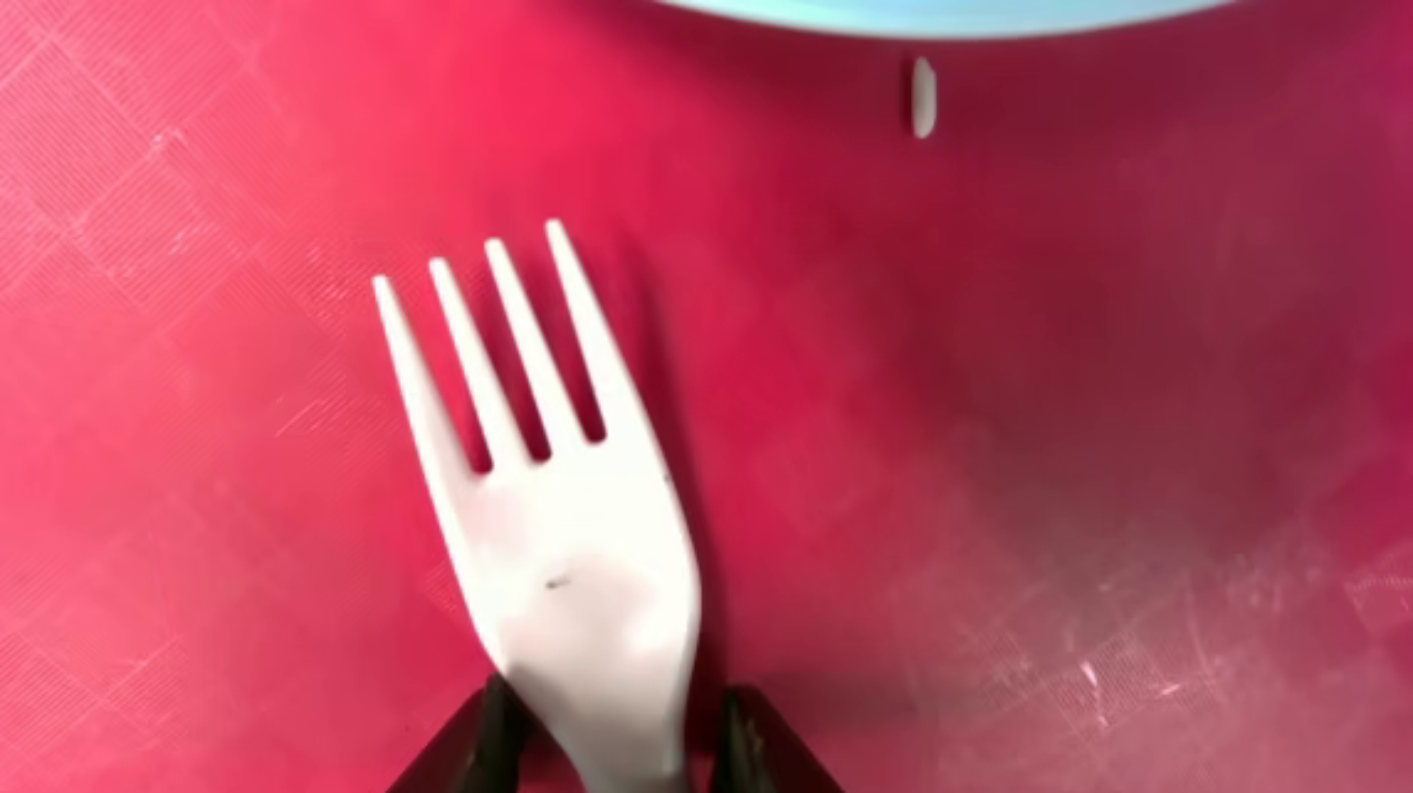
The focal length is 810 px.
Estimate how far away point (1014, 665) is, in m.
0.101
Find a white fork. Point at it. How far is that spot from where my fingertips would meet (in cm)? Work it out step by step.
Where the fingertips would meet: pixel (618, 731), depth ≈ 9.5 cm
White fork: pixel (564, 532), depth ≈ 8.3 cm
Ahead = object depth - fingertip depth = 8.3 - 9.5 = -1.2 cm
Right of the fingertips ≈ -0.5 cm
Down from the fingertips ≈ -2.5 cm
Straight-line distance = √(ahead² + right² + down²) = √((-1.2)² + (-0.5)² + (-2.5)²) = 2.8 cm
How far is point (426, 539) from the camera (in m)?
0.089
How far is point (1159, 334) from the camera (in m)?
0.090
